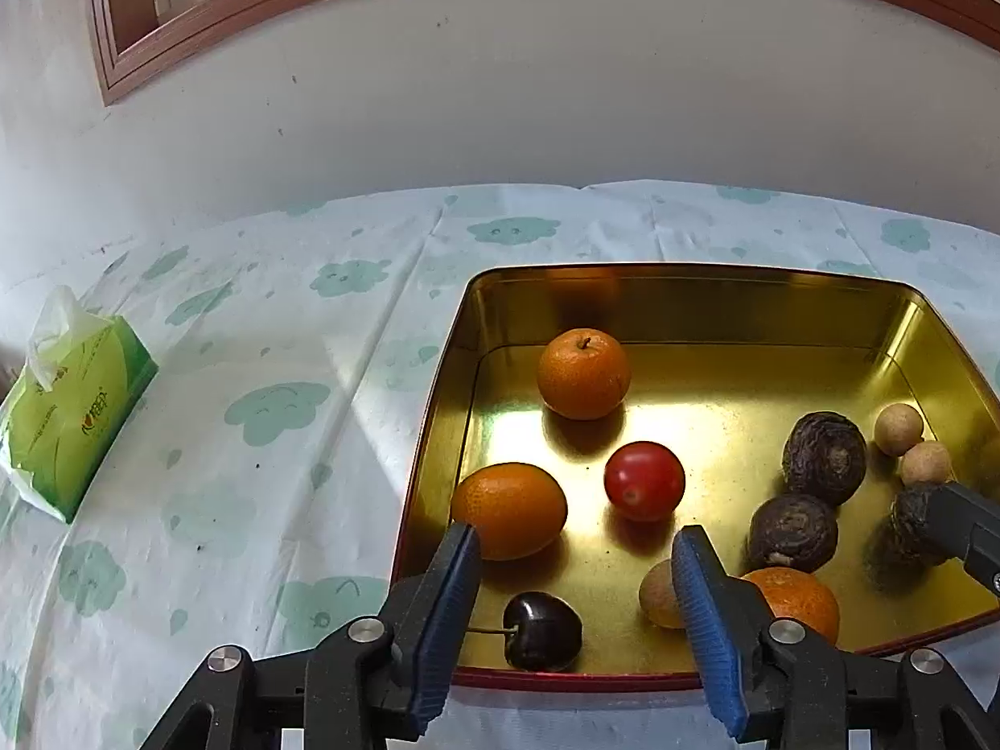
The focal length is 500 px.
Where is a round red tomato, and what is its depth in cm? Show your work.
Position in the image: (644, 480)
Endpoints: (604, 481), (685, 481)
Apparent size = 685 − 604 = 81 px
Physical size ≈ 2.9 cm
Depth = focal length × physical size ÷ apparent size = 500 × 2.9 ÷ 81 = 17.9 cm
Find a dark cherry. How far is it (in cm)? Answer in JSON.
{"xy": [541, 629], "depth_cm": 14.0}
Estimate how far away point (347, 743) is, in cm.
4.9
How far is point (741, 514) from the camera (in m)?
0.189
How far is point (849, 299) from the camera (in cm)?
22.7
